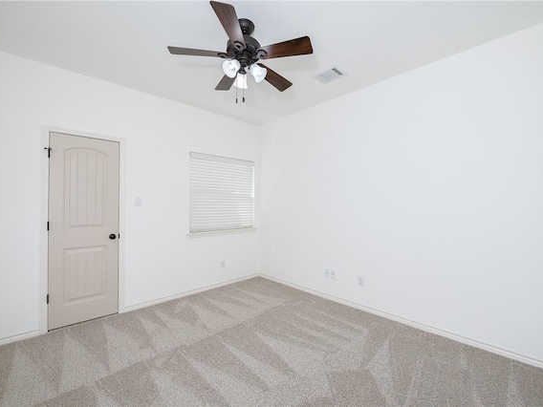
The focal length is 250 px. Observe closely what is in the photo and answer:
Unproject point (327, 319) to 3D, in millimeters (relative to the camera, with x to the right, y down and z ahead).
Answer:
(655, 1352, 2926)

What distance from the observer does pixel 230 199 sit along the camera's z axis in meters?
4.33

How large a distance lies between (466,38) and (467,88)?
43cm

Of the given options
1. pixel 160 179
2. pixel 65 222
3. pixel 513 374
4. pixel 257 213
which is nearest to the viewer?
pixel 513 374

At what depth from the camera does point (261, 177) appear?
4670mm

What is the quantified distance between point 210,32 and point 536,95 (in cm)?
278

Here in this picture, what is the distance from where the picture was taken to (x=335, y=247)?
11.4 feet

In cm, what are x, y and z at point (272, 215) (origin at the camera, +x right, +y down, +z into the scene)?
(3, 21, 443)

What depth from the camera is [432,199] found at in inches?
103

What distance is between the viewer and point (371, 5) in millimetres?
1869

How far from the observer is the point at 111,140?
3.13 meters

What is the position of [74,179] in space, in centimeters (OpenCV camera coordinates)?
(-222, -27, 290)

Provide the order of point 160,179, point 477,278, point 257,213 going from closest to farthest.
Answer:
point 477,278 < point 160,179 < point 257,213

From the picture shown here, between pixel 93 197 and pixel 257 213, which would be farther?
pixel 257 213

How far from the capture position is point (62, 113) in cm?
282

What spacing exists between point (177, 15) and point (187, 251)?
9.37 ft

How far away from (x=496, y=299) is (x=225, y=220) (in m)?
3.51

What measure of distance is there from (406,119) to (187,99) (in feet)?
9.32

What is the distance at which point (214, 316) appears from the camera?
302 cm

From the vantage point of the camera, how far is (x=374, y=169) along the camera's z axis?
3095mm

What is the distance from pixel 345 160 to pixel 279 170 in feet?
4.15

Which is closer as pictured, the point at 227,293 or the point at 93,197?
the point at 93,197

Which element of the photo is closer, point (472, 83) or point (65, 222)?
point (472, 83)
